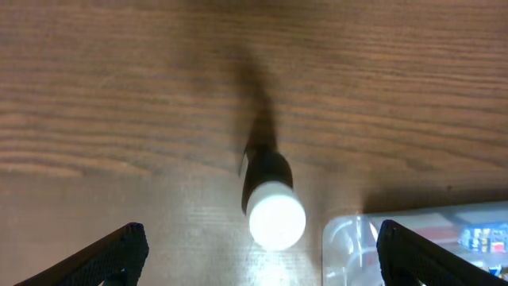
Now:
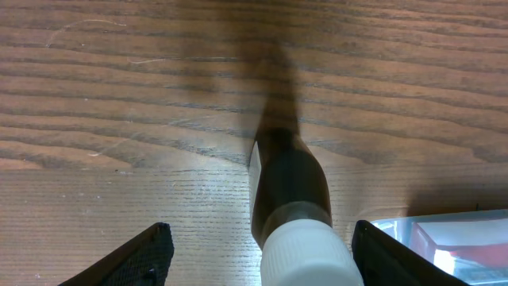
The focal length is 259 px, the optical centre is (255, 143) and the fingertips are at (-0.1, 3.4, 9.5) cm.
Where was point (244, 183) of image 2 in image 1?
[237, 186]
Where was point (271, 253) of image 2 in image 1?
[249, 204]
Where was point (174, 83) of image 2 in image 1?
[187, 112]
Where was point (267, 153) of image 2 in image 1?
[252, 157]
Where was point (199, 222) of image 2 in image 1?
[202, 219]
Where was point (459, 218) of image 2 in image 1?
[402, 214]
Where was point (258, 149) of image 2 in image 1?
[246, 158]
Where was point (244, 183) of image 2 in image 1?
[236, 187]
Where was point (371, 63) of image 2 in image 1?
[325, 99]
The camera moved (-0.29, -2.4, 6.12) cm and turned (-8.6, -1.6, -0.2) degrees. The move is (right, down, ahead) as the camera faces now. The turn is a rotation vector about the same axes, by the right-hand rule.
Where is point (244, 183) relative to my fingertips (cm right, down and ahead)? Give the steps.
In image 1: (237, 186)
Lens distortion: small
Without the rotation = (237, 186) rotated by (8.6, 1.6, 0.2) degrees = (244, 147)
Shift in y = 147 − 183 = -36 px
Pixels from centre = 147 − 143 = 4 px
Depth = (focal length × move down − pixels from centre × move ahead) / shift = (259 × (-2.4) − 4 × 6.12) / (-36) = (-621.6 − 24.48) / (-36) = -646.08 / (-36) = 17.9 cm
Right of the camera = (x − centre x) × depth / focal length = (244 − 255) × 17.9 / 259 = -0.8 cm
Down from the camera = (y − centre y) × depth / focal length = (183 − 143) × 17.9 / 259 = 2.8 cm
From the fingertips = (right, down, depth) − fingertips = (-0.8, 2.8, 17.9) − (-0.1, 3.4, 9.5) = (-0.7, -0.6, 8.4) cm
If I closed now, would that point be between the fingertips? no
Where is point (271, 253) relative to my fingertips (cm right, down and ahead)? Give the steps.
In image 1: (249, 204)
Lens distortion: small
Without the rotation = (249, 204) rotated by (8.6, 1.6, 0.2) degrees = (256, 164)
Shift in y = 164 − 253 = -89 px
Pixels from centre = 164 − 143 = 21 px
Depth = (focal length × move down − pixels from centre × move ahead) / shift = (259 × (-2.4) − 21 × 6.12) / (-89) = (-621.6 − 128.52) / (-89) = -750.12 / (-89) = 8.4 cm
Right of the camera = (x − centre x) × depth / focal length = (271 − 255) × 8.4 / 259 = 0.5 cm
Down from the camera = (y − centre y) × depth / focal length = (253 − 143) × 8.4 / 259 = 3.6 cm
From the fingertips = (right, down, depth) − fingertips = (0.5, 3.6, 8.4) − (-0.1, 3.4, 9.5) = (0.6, 0.2, -1.1) cm
If I closed now, would that point be between the fingertips? yes
